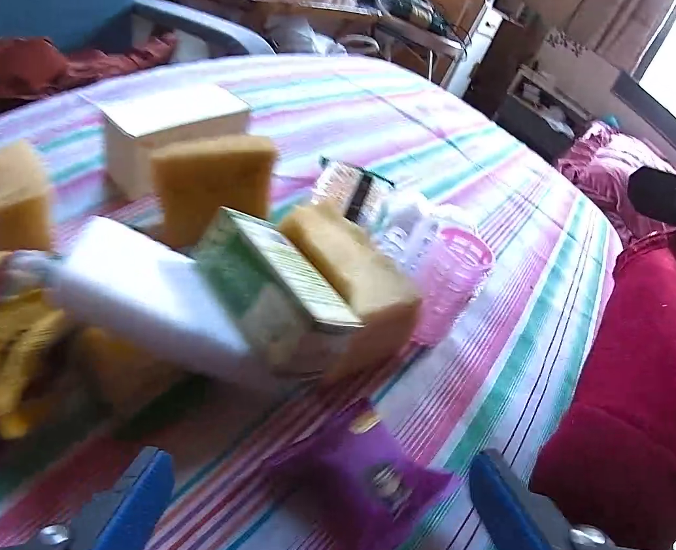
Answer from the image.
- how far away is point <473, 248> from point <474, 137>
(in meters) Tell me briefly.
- Point <474, 137> and point <473, 248> are 0.39 meters apart.
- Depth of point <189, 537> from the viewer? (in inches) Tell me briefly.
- In this image, the depth of point <189, 537> is roughly 5 inches.
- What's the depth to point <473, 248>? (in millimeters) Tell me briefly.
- From the lens, point <473, 248> is about 206 millimeters away.
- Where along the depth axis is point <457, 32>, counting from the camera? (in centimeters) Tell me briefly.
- The camera sees point <457, 32> at a depth of 169 centimeters.
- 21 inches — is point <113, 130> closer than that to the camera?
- yes
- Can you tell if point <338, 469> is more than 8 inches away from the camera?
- no
